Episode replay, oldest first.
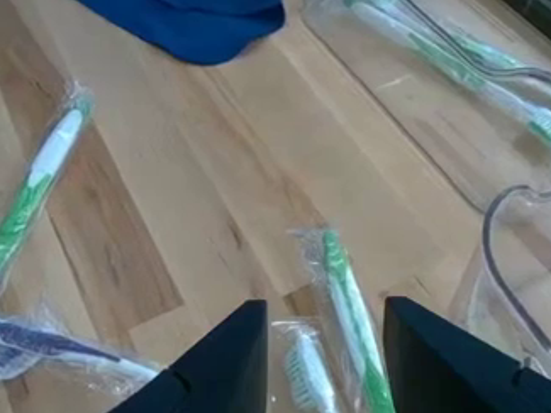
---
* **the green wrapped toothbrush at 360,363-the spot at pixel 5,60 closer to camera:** The green wrapped toothbrush at 360,363.
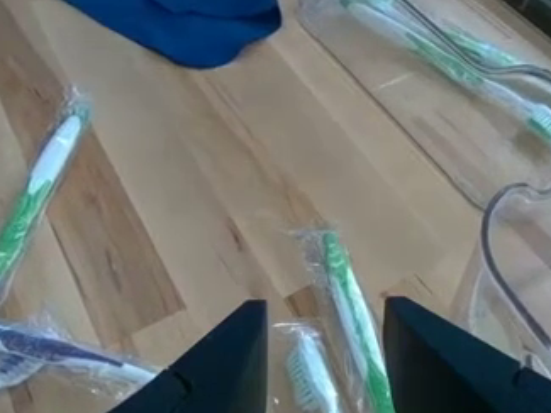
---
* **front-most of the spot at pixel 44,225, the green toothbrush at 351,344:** The green toothbrush at 351,344.
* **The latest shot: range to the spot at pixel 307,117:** 0.35m.
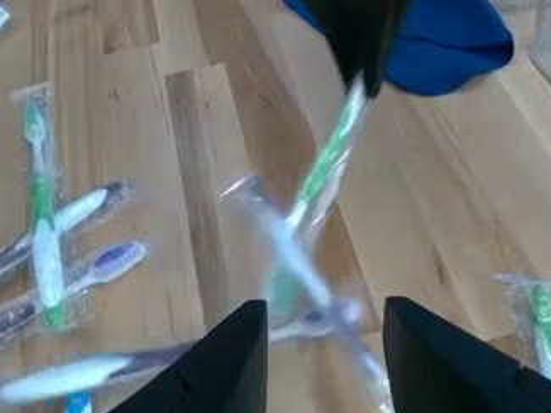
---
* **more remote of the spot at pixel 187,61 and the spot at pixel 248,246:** The spot at pixel 187,61.
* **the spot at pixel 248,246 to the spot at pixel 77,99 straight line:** 0.18m.
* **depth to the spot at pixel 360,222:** 0.31m.
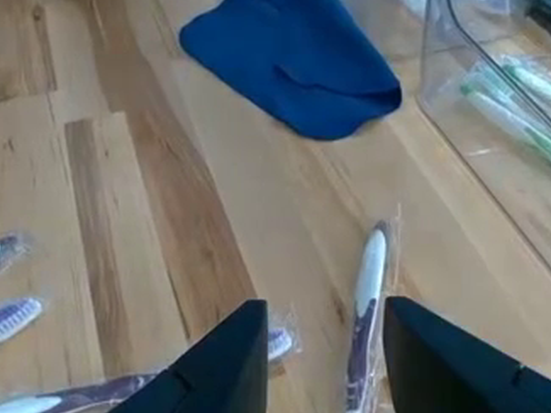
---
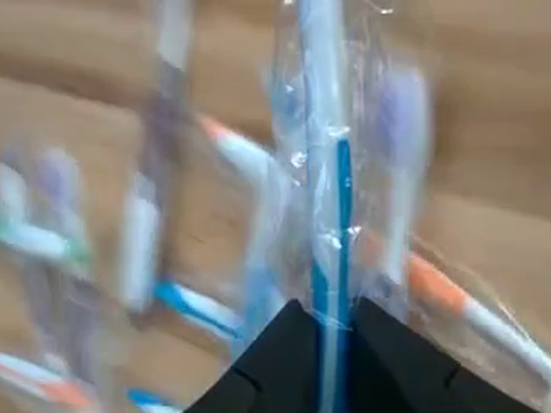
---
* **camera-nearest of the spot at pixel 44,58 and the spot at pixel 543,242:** The spot at pixel 543,242.
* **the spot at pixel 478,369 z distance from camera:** 0.17m.
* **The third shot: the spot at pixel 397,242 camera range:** 0.30m.
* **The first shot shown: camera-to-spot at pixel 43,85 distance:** 0.35m.
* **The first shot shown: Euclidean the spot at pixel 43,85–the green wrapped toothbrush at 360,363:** 0.26m.
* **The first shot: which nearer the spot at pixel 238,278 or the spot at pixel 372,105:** The spot at pixel 238,278.
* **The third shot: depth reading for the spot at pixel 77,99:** 0.40m.
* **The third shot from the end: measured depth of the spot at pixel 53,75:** 0.41m.
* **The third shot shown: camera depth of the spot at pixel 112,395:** 0.26m.
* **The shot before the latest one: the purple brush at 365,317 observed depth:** 0.29m.
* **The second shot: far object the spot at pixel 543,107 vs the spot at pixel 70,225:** The spot at pixel 543,107.
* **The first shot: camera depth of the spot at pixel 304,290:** 0.28m.
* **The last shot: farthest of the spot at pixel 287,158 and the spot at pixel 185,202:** The spot at pixel 185,202.
